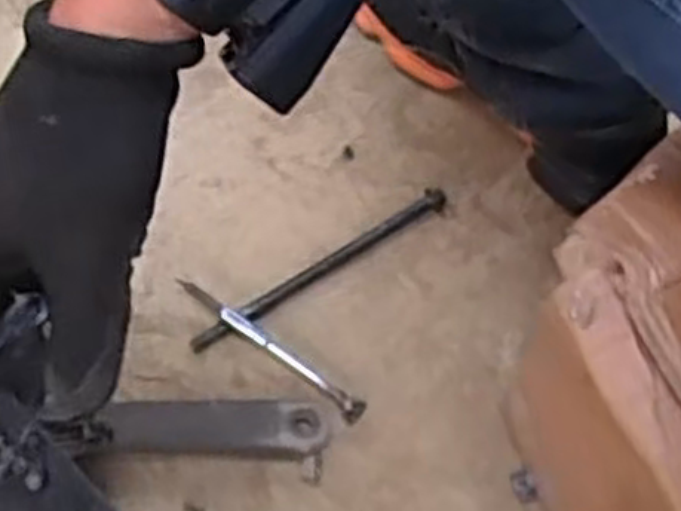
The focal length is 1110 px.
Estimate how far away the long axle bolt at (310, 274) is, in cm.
72.1
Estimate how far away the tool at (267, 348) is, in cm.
70.1
